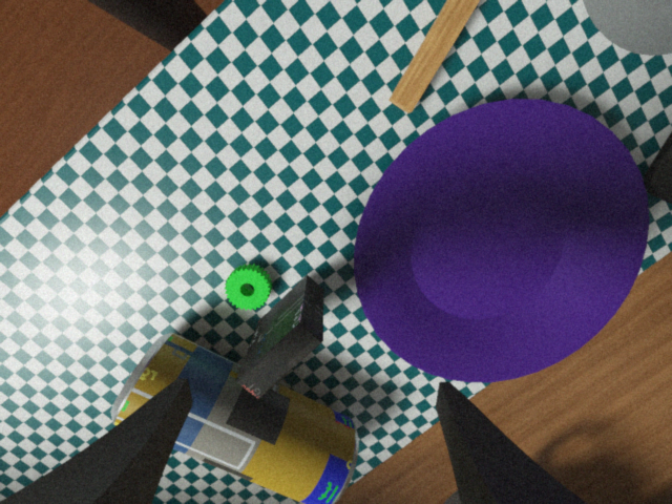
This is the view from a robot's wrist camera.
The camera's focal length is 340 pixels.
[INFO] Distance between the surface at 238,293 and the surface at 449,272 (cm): 13
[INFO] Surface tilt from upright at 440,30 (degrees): 89
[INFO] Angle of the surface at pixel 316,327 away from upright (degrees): 0
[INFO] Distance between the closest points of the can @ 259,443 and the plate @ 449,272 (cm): 5
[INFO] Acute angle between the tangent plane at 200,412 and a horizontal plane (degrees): 33
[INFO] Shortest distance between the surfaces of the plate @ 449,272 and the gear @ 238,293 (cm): 5
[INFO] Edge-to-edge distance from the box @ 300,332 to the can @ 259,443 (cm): 2
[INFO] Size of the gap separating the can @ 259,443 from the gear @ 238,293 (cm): 3
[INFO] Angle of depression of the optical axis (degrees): 73
